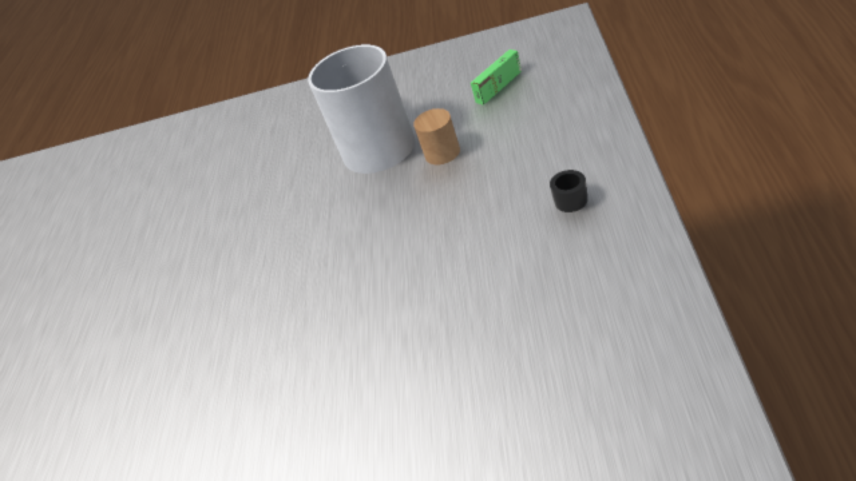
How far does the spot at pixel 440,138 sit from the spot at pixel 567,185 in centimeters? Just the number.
14

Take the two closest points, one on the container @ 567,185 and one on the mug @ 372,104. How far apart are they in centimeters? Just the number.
18

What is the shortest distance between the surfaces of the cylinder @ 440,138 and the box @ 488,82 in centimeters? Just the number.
6

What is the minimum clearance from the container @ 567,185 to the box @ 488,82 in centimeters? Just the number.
18

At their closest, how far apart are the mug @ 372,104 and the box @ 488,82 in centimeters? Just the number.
8

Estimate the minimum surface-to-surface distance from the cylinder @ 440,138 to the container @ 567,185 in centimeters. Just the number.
13

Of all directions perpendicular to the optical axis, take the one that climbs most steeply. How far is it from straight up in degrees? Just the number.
42

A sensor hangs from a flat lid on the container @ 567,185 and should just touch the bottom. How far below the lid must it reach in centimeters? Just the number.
2

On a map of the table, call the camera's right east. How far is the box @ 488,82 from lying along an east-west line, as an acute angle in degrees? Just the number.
47

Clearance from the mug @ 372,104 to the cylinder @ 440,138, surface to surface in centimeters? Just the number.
2

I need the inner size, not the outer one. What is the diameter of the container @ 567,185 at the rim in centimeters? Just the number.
2

